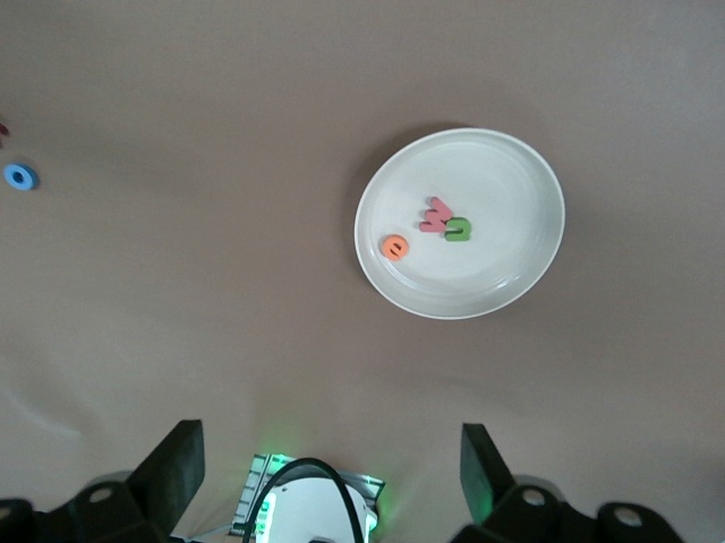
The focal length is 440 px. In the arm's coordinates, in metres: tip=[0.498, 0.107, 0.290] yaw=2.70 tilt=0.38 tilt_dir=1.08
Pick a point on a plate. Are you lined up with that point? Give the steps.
Plate: at (489, 178)
Spot straight below the gripper: (355, 189)
Error right in the picture ≈ 0.125 m
Error up in the picture ≈ 0.012 m
Picture right, in the arm's axes = (cos(yaw), sin(yaw)) = (cos(2.70), sin(2.70)) = (-0.904, 0.427)
Picture up, in the arm's axes = (-sin(yaw), cos(yaw)) = (-0.427, -0.904)
Move = error right × picture right + error up × picture up = 0.125 × (-0.904, 0.427) + 0.012 × (-0.427, -0.904) = (-0.118, 0.043) m
Goal = tip + move = (0.498, 0.107) + (-0.118, 0.043) = (0.380, 0.150) m
Distance to move = √((-0.118)² + 0.043²) = 0.126 m
Lined up (within 0.02 m)? 0.126 ≥ 0.02, so no
